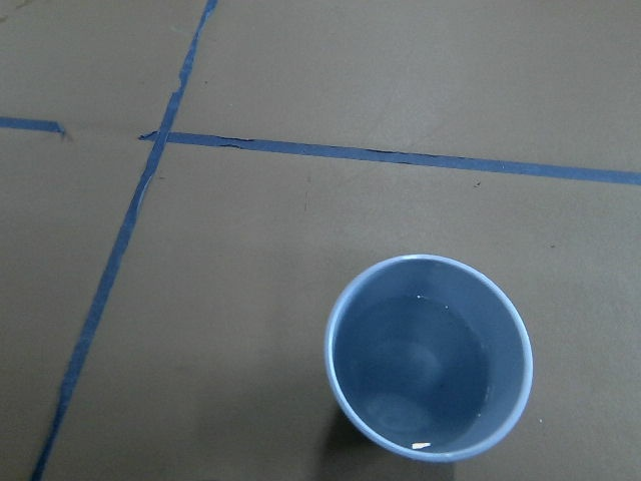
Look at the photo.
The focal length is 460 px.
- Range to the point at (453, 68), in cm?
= 37.8
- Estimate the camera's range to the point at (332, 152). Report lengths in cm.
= 34.7
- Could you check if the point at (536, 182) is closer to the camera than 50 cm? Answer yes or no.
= Yes.
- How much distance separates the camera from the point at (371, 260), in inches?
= 12.1
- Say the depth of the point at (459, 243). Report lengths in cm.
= 31.0
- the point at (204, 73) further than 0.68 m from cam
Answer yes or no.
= No.
